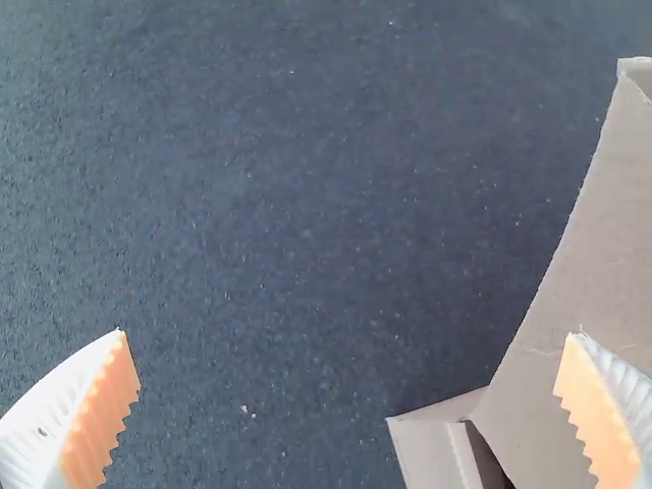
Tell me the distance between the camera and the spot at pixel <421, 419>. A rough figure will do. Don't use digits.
Twenty centimetres.

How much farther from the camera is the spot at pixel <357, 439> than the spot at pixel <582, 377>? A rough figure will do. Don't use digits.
Thirteen centimetres.

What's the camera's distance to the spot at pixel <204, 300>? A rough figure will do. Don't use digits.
Twenty-five centimetres.

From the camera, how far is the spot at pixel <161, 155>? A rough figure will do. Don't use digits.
Twenty-seven centimetres.

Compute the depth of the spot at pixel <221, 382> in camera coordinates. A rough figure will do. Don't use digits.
Twenty-four centimetres.

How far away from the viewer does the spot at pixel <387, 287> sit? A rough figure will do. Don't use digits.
Twenty-seven centimetres.

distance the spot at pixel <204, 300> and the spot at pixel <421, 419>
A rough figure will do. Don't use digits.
Eleven centimetres.

